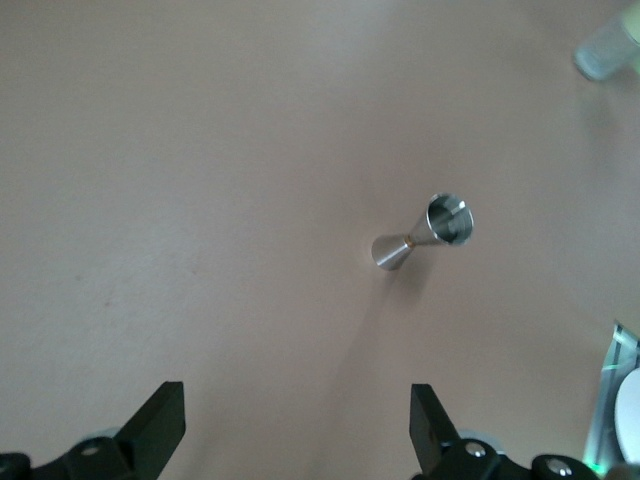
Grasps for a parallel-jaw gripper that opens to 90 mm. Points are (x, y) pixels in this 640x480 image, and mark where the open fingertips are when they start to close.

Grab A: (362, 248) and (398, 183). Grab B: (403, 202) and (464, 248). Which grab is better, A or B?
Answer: B

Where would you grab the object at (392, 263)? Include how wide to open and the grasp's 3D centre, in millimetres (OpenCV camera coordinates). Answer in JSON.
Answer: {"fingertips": [[415, 195], [452, 262]], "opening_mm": 71, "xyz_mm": [104, -15, 364]}

